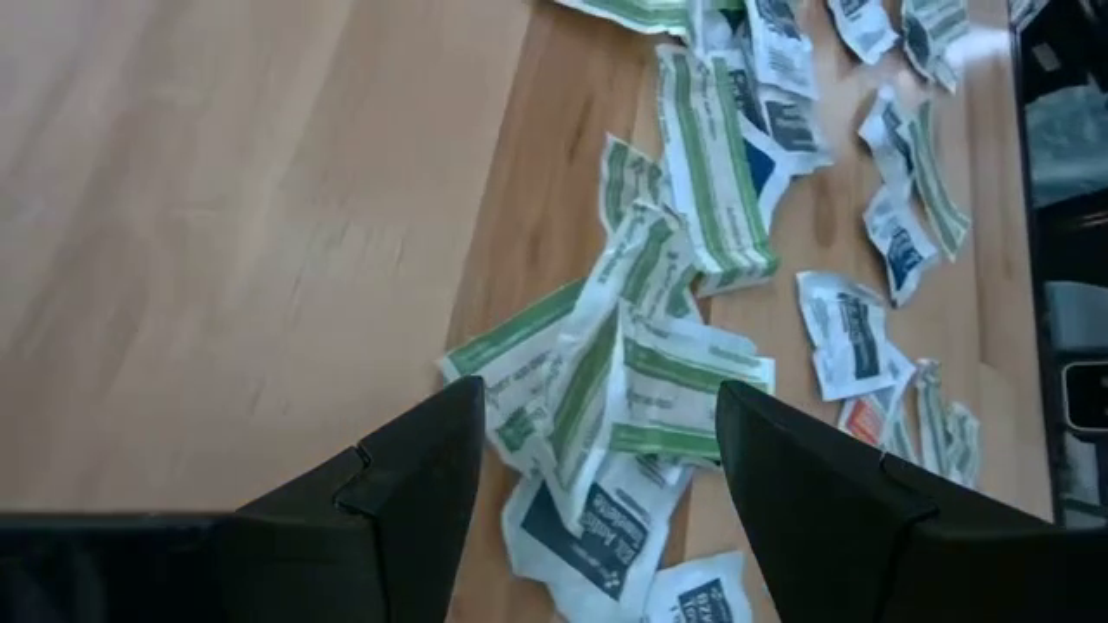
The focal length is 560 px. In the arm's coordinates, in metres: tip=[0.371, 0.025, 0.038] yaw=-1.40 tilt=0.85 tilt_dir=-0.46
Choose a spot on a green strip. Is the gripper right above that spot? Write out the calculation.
Green strip: at (490, 345)
Where the gripper would land: (526, 427)
Error right in the picture ≈ -0.010 m
Error up in the picture ≈ 0.019 m
Picture right, in the arm's axes = (cos(yaw), sin(yaw)) = (cos(-1.40), sin(-1.40)) = (0.170, -0.985)
Picture up, in the arm's axes = (-sin(yaw), cos(yaw)) = (0.985, 0.170)
Move = error right × picture right + error up × picture up = -0.010 × (0.170, -0.985) + 0.019 × (0.985, 0.170) = (0.017, 0.013) m
Goal = tip + move = (0.371, 0.025) + (0.017, 0.013) = (0.388, 0.038) m
Distance to move = √(0.017² + 0.013²) = 0.021 m
Lined up (within 0.02 m)? 0.021 ≥ 0.02, so no
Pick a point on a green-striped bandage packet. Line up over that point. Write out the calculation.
Green-striped bandage packet: at (698, 115)
Where the gripper would land: (526, 427)
Error right in the picture ≈ 0.061 m
Error up in the picture ≈ 0.109 m
Picture right, in the arm's axes = (cos(yaw), sin(yaw)) = (cos(-1.40), sin(-1.40)) = (0.170, -0.985)
Picture up, in the arm's axes = (-sin(yaw), cos(yaw)) = (0.985, 0.170)
Move = error right × picture right + error up × picture up = 0.061 × (0.170, -0.985) + 0.109 × (0.985, 0.170) = (0.118, -0.042) m
Goal = tip + move = (0.371, 0.025) + (0.118, -0.042) = (0.489, -0.017) m
Distance to move = √(0.118² + (-0.042)²) = 0.125 m
Lined up already (within 0.02 m)? 0.125 ≥ 0.02, so no
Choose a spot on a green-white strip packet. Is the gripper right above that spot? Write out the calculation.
Green-white strip packet: at (947, 218)
Where the gripper would land: (526, 427)
Error right in the picture ≈ 0.270 m
Error up in the picture ≈ 0.130 m
Picture right, in the arm's axes = (cos(yaw), sin(yaw)) = (cos(-1.40), sin(-1.40)) = (0.170, -0.985)
Picture up, in the arm's axes = (-sin(yaw), cos(yaw)) = (0.985, 0.170)
Move = error right × picture right + error up × picture up = 0.270 × (0.170, -0.985) + 0.130 × (0.985, 0.170) = (0.174, -0.244) m
Goal = tip + move = (0.371, 0.025) + (0.174, -0.244) = (0.545, -0.219) m
Distance to move = √(0.174² + (-0.244)²) = 0.300 m
Lined up (within 0.02 m)? 0.300 ≥ 0.02, so no
